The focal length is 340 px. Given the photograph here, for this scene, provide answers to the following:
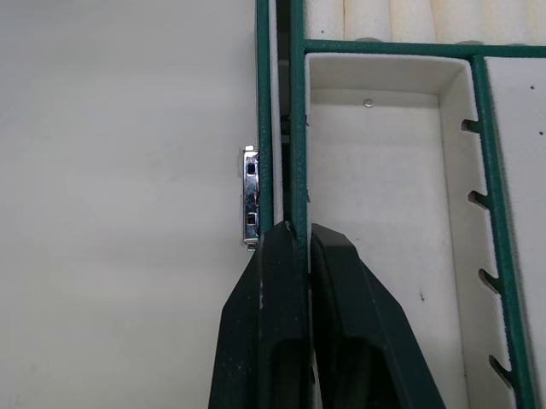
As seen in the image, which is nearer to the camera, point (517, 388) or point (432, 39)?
point (517, 388)

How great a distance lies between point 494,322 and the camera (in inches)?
3.70

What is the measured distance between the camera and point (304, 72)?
0.102 metres

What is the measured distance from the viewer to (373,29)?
0.368 ft

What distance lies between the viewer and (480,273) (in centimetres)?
10.2

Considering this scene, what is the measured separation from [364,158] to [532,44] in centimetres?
7.1

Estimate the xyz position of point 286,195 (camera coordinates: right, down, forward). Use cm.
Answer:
(0.4, -0.2, 9.6)

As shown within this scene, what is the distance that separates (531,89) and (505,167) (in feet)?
0.099

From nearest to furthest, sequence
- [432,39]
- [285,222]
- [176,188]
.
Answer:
[285,222], [432,39], [176,188]

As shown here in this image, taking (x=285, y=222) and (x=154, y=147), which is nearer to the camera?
(x=285, y=222)

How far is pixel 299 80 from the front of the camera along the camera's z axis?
0.101 metres

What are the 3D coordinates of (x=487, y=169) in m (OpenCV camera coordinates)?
(0.067, -0.011, 0.103)

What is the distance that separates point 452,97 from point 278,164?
0.072 m

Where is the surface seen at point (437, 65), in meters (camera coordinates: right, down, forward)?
(0.056, -0.047, 0.111)

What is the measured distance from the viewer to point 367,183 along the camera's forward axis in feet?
0.391

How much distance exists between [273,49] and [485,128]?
0.072 metres

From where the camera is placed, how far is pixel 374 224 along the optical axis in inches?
4.59

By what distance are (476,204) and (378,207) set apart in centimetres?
3.0

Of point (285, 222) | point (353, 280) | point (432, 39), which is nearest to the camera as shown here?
point (353, 280)

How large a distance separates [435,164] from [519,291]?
0.167 feet

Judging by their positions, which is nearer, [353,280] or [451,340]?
[353,280]

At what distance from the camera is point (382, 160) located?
12.1 cm

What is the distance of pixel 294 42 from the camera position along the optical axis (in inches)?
4.09
